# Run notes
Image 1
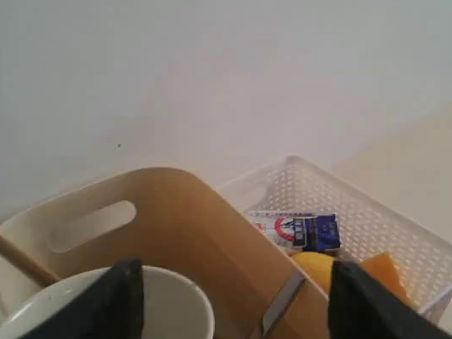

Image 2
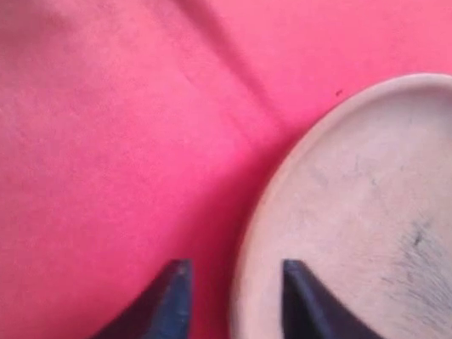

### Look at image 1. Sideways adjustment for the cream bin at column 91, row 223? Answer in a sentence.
The left-right offset of the cream bin at column 91, row 223 with respect to the end effector is 0.128 m left.

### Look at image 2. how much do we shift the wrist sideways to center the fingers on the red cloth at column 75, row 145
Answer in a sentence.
Measured sideways from the fingers, the position of the red cloth at column 75, row 145 is 0.046 m left.

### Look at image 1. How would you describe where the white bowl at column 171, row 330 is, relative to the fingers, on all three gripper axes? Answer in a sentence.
Relative to the jaws and in their own frame, the white bowl at column 171, row 330 is 0.040 m left, 0.106 m down and 0.108 m forward.

